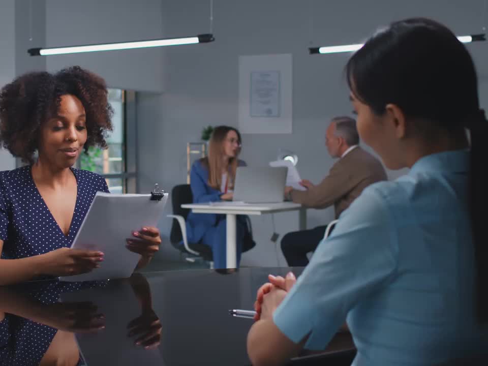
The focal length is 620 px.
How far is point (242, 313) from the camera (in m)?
1.50
